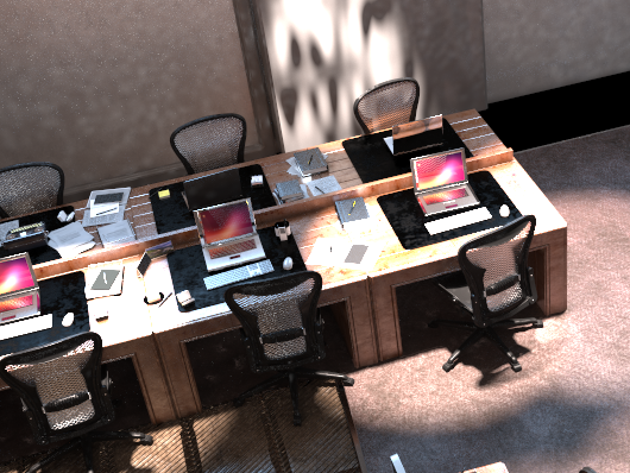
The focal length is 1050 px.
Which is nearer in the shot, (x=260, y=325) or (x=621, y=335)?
(x=260, y=325)

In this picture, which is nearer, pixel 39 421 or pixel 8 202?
pixel 39 421

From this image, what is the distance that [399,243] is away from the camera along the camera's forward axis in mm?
6915

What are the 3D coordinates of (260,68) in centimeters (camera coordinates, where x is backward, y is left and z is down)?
(-900, 46, -144)

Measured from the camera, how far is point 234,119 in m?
8.02

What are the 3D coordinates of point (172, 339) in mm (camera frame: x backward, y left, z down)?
(-6581, 870, 631)

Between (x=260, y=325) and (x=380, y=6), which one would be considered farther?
(x=380, y=6)

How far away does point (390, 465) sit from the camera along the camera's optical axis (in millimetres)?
6346

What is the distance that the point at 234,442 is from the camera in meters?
6.70

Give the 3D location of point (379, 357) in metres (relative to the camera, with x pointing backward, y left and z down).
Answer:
(-7.09, -0.44, 0.81)

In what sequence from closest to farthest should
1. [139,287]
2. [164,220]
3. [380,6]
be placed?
[139,287], [164,220], [380,6]

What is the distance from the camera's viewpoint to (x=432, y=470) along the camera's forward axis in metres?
6.28

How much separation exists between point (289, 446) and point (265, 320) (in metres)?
0.82

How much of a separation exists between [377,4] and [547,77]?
6.84ft

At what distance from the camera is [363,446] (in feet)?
21.3

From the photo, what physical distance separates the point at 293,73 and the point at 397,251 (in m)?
2.54

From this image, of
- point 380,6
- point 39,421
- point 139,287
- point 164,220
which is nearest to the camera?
point 39,421

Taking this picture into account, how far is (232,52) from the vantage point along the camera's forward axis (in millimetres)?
8925

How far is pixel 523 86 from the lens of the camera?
978cm

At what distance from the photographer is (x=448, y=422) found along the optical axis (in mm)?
6558

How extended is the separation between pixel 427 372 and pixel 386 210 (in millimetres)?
1135

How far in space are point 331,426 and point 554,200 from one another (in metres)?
2.86

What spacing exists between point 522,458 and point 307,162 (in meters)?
2.75
